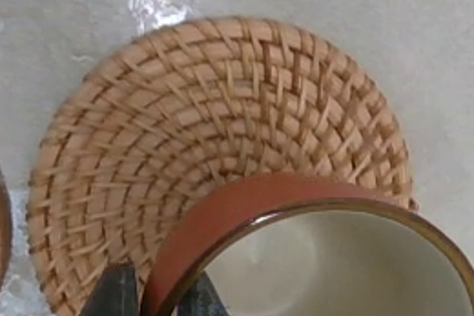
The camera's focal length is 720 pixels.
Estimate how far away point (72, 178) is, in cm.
18.7
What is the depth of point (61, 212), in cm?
18.9
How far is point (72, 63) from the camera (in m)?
0.18
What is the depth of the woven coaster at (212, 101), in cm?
18.9
